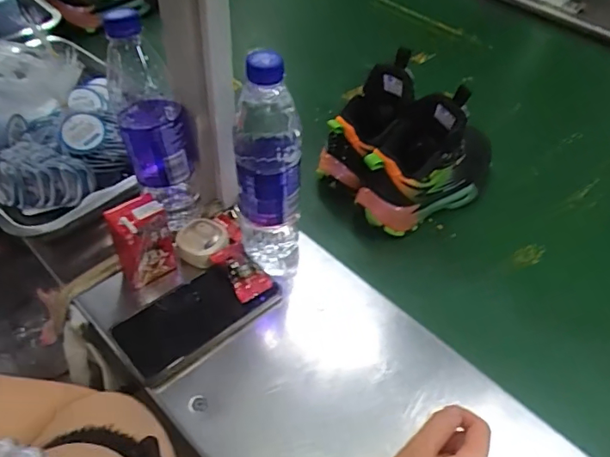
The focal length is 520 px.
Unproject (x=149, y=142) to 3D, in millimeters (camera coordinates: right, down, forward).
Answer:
(-149, -82, 499)

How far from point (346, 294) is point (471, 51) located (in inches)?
24.11

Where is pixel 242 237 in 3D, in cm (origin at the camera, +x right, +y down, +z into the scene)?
(-6.9, 1.0, 57.2)

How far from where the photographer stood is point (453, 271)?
0.616m

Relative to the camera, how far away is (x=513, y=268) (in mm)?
618

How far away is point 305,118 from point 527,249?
36.5 cm

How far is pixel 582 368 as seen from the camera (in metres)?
0.569

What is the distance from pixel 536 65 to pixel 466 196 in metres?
0.495

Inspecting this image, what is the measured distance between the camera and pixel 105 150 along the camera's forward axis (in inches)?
23.96

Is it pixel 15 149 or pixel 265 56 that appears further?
pixel 15 149

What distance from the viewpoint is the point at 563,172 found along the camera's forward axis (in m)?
0.745

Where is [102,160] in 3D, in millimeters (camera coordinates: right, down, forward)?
(-234, -79, 606)

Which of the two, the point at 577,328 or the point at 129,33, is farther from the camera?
the point at 577,328

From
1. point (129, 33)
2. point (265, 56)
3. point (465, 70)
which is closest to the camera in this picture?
point (265, 56)

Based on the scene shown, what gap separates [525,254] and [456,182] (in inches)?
4.63

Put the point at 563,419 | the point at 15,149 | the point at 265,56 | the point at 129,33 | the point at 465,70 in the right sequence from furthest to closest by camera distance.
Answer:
1. the point at 465,70
2. the point at 15,149
3. the point at 563,419
4. the point at 129,33
5. the point at 265,56

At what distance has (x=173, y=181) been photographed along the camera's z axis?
0.541 meters

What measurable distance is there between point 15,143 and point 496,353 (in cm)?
61.1

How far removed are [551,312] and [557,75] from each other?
0.523 m

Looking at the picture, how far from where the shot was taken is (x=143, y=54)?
477mm

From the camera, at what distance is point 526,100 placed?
2.824 feet

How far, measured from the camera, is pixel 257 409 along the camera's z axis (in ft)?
1.790

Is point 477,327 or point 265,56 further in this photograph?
point 477,327
